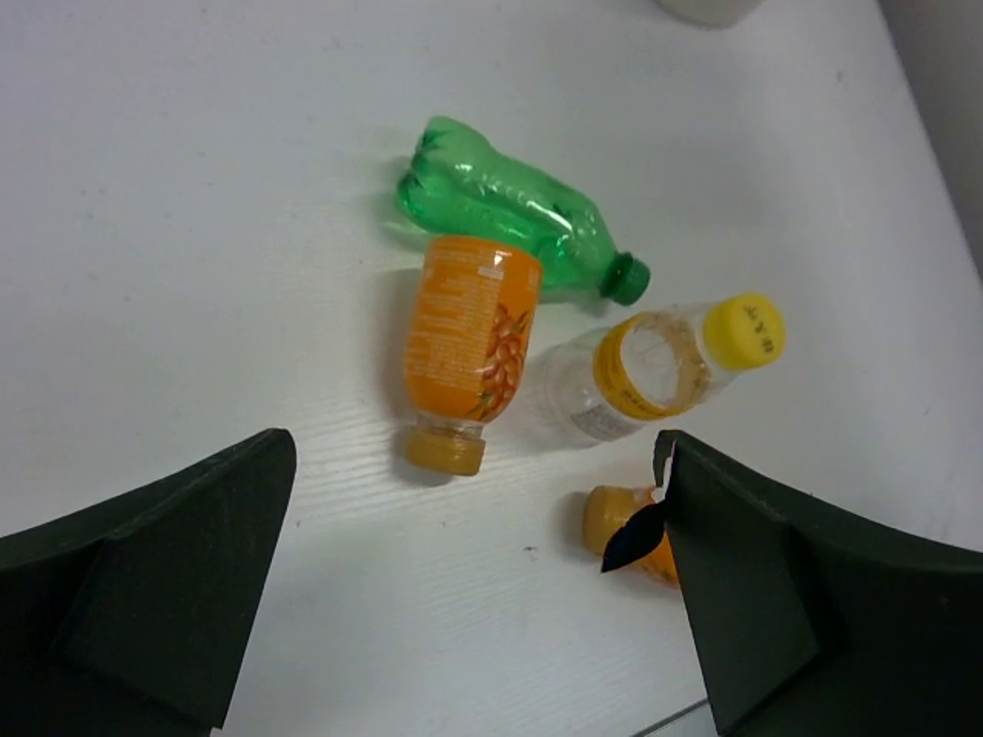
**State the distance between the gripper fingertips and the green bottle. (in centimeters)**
21.1

